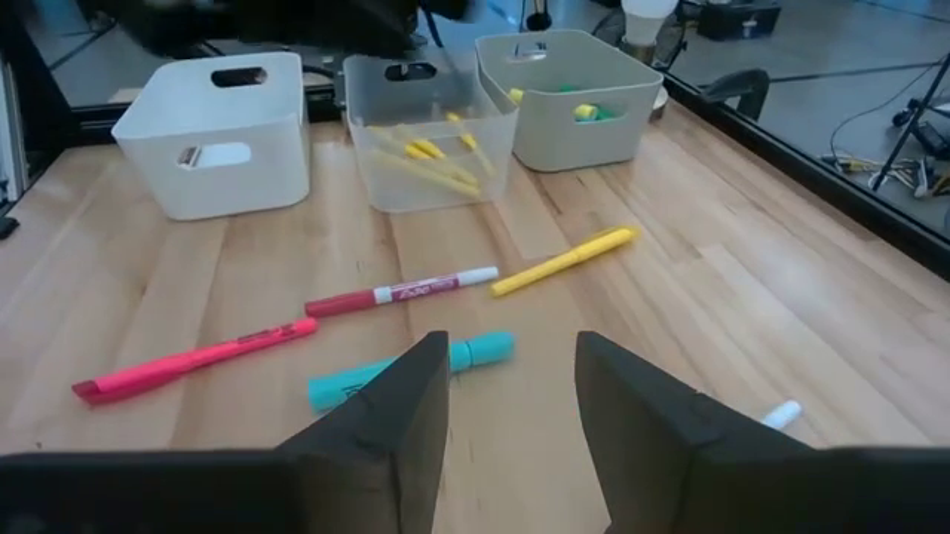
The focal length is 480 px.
To get the red-and-white marker seen at (354, 301) sliding toward the yellow marker seen at (615, 236), which side of it do I hit, right or left, camera view? left
Shifting the red-and-white marker seen at (354, 301) which way, right or left in the camera view, would widen the horizontal gap between it and the yellow marker seen at (615, 236)? left
With scissors working up from the picture's bottom, which of the light blue marker seen at (486, 349) or the yellow marker seen at (615, 236) do they reach first? the light blue marker
